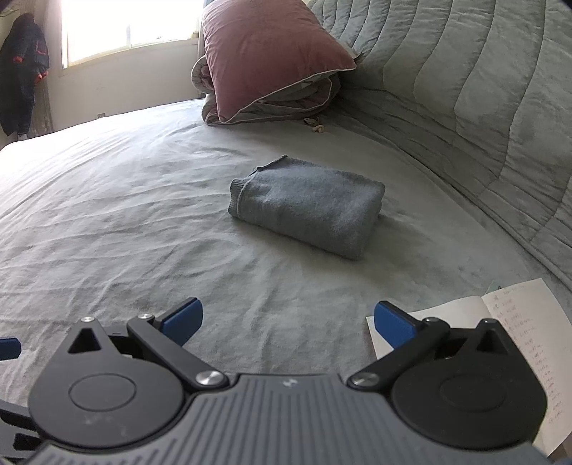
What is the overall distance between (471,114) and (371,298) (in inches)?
17.28

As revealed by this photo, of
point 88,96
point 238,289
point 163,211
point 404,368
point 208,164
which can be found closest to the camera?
point 404,368

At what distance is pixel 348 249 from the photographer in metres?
0.303

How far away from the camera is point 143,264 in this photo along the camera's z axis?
0.287m

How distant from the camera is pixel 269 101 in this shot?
803 mm

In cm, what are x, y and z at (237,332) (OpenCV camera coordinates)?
(-4.7, 8.8, 23.2)

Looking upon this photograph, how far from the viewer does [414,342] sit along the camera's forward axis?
7.2 cm

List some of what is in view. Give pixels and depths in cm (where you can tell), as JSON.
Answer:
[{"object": "maroon pillow", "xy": [267, 54], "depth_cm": 56.7}, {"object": "open notebook", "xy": [514, 322]}, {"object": "rolled duvet", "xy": [286, 104], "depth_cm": 81.8}, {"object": "dark jacket", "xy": [21, 72]}, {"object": "quilted grey blanket", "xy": [465, 90], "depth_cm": 39.6}]

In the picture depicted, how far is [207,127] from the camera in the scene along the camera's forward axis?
0.773 meters

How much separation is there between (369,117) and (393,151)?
21.5cm

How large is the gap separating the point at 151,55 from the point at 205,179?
7.051 ft

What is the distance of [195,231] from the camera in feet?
1.137

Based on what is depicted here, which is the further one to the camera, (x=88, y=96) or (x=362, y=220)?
(x=88, y=96)

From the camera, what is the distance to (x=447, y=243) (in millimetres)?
336

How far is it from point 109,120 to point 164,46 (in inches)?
48.97

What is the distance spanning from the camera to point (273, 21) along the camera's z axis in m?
0.558

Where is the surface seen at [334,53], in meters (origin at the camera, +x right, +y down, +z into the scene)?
(0.116, -0.470, 0.551)

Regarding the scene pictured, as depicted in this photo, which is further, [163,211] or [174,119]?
[174,119]
